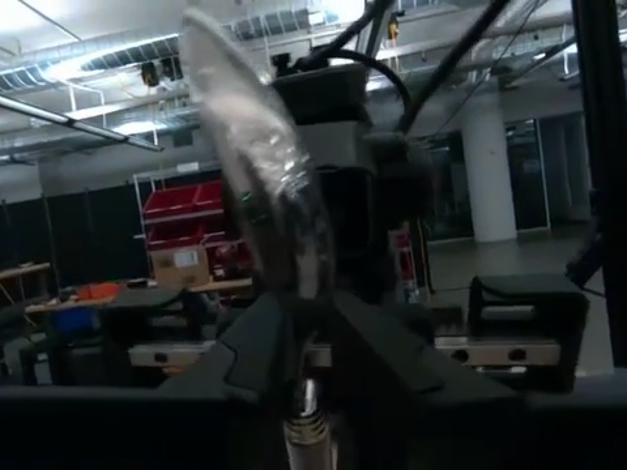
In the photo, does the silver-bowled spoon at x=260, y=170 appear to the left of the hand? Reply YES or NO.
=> YES
